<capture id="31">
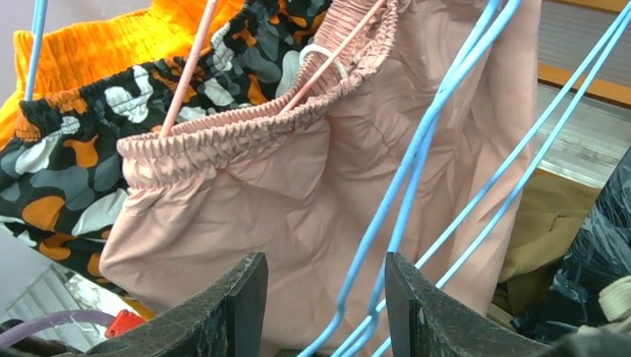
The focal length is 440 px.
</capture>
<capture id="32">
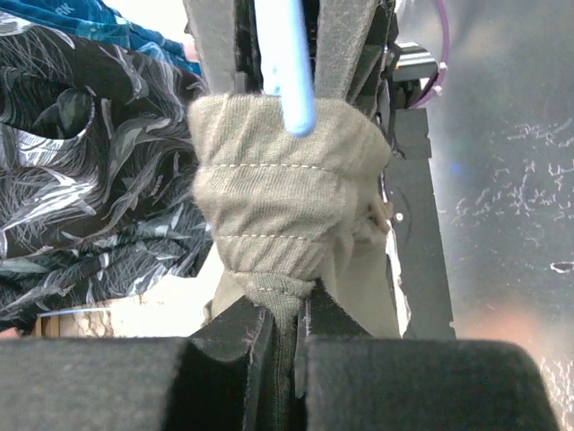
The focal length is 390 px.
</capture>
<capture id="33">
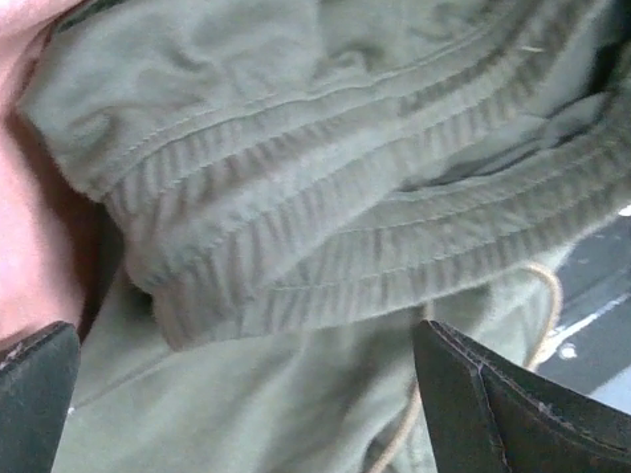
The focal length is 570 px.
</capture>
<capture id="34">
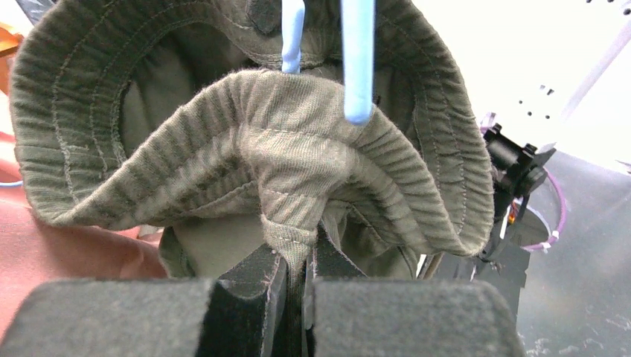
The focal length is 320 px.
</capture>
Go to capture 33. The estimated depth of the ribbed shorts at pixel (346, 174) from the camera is 0.20 m.
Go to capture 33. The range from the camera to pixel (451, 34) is 0.29 m.
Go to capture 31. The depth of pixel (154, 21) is 0.35 m.
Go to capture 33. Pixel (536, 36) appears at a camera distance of 0.26 m.
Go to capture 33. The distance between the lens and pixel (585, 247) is 0.40 m.
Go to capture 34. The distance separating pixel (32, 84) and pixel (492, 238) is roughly 0.52 m.
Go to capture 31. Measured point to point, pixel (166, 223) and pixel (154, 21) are 0.17 m apart.
